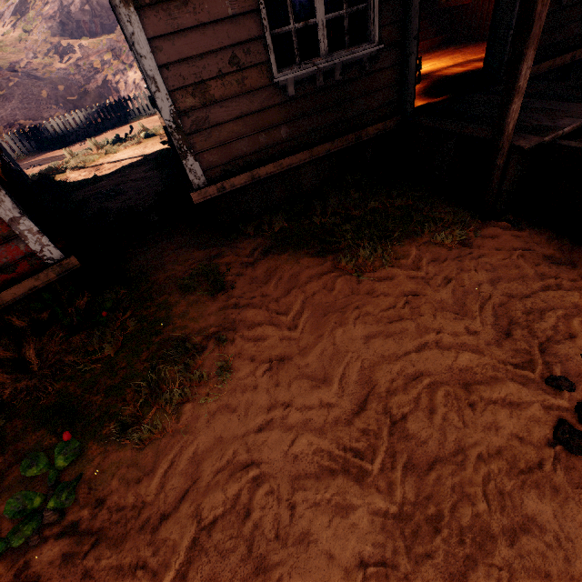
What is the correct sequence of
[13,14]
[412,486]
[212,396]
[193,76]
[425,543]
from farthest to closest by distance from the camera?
[13,14], [193,76], [212,396], [412,486], [425,543]

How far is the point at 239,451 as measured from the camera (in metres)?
2.04

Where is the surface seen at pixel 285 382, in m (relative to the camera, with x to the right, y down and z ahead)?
(-0.05, 0.73, 2.33)

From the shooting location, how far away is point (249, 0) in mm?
2930

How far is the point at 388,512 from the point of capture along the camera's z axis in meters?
1.72

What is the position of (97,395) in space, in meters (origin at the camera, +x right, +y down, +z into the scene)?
(-1.76, 0.95, 2.65)

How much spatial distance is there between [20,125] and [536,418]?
852 inches

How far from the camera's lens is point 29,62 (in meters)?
17.0

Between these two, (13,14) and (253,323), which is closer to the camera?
(253,323)

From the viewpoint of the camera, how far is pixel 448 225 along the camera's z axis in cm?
345

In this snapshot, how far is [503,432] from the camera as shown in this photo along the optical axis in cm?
192

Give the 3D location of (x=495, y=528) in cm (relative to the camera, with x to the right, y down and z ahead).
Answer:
(114, 133, 162)

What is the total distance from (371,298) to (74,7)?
1174 inches

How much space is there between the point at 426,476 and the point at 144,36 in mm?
4332

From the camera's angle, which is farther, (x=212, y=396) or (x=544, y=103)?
(x=544, y=103)

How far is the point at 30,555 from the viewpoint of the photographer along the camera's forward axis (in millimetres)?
1834

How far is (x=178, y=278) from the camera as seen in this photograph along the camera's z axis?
11.8 feet

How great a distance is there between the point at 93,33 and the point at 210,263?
26.8 metres

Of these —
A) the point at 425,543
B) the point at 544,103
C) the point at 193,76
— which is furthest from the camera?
the point at 544,103

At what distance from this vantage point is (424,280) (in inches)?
112

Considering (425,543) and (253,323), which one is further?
(253,323)

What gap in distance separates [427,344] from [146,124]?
15.7 metres

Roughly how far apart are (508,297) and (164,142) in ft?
30.3
